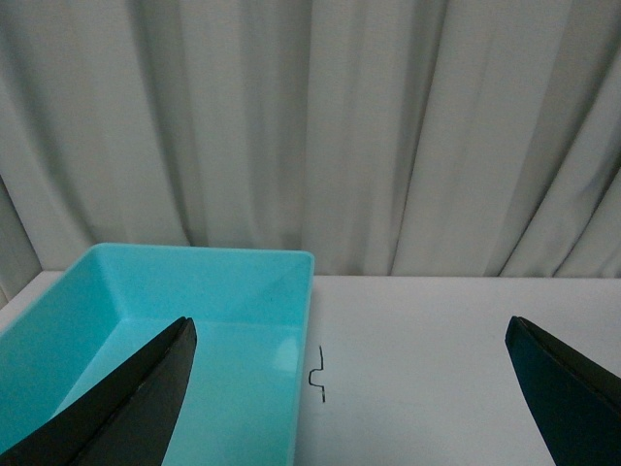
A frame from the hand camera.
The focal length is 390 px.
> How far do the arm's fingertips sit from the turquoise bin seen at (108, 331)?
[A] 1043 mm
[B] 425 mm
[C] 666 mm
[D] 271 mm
[B] 425 mm
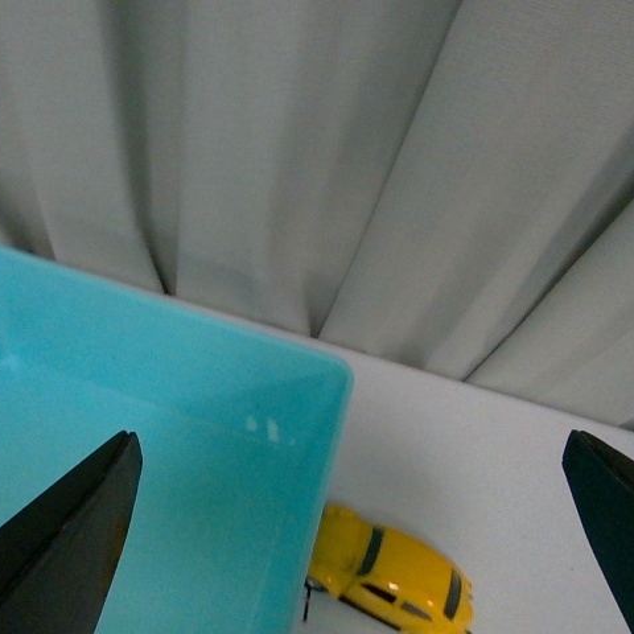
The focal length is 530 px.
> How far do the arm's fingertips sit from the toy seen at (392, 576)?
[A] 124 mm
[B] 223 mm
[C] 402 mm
[B] 223 mm
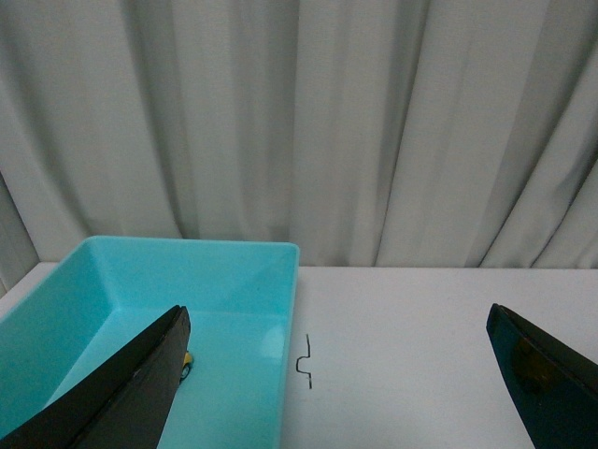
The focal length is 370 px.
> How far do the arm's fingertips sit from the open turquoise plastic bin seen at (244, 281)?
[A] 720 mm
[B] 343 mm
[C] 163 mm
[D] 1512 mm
[B] 343 mm
